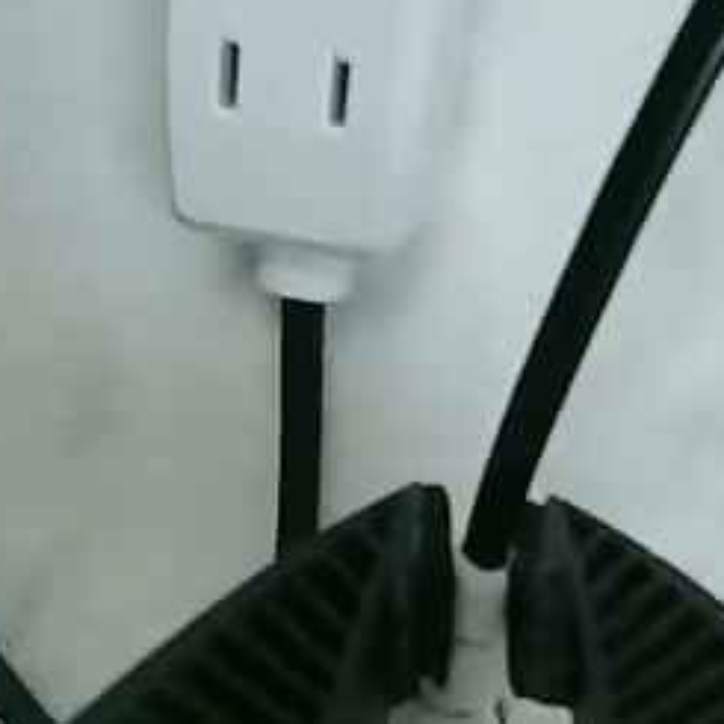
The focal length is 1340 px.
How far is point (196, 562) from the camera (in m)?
0.18
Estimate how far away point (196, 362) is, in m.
0.18
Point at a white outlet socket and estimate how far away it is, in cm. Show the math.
Pixel: (308, 25)
Edge pixels: (166, 32), (467, 41)
Span in pixels = √((467 − 166)² + (41 − 32)²) = 301 px
Actual span ≈ 3.4 cm
Distance = focal length × actual span / span in pixels = 1340 × 3.4 / 301 = 15.1 cm
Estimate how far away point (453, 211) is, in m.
0.17
